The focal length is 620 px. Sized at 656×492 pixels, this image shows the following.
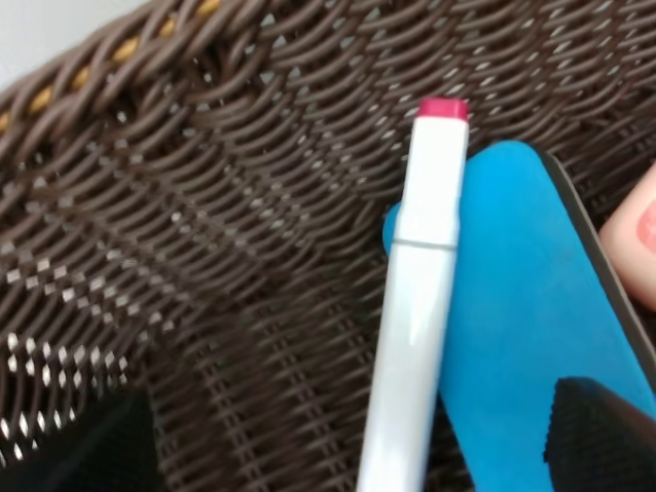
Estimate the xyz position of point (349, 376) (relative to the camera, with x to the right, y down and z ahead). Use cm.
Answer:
(0.6, 3.9, 18.8)

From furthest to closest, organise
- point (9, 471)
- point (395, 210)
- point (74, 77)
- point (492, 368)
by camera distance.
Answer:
point (395, 210) > point (492, 368) > point (74, 77) > point (9, 471)

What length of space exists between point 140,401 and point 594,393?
0.081 metres

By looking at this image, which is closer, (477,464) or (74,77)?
(74,77)

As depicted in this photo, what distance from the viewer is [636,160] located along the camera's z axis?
184 millimetres

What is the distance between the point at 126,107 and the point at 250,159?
3.6 cm

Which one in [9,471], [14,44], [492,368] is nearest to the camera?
[9,471]

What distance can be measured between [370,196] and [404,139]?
0.022 metres

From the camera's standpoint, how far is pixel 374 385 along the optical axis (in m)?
0.151

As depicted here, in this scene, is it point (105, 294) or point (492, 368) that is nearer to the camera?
point (492, 368)

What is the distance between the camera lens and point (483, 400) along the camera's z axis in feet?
0.493

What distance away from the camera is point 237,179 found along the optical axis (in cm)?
16.3

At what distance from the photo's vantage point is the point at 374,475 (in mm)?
146

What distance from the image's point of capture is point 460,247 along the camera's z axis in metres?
0.154

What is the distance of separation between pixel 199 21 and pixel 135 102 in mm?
23

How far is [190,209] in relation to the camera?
0.166 metres

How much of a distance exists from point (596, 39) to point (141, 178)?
0.409ft

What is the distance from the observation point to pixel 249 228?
0.180 meters

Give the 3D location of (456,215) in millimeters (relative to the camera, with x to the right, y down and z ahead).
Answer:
(31, -7, 150)

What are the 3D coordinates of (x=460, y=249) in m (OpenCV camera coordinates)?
(0.033, 0.001, 0.154)

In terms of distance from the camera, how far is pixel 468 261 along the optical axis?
0.153 m

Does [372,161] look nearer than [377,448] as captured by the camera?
No

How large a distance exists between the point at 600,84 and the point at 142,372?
0.165 metres
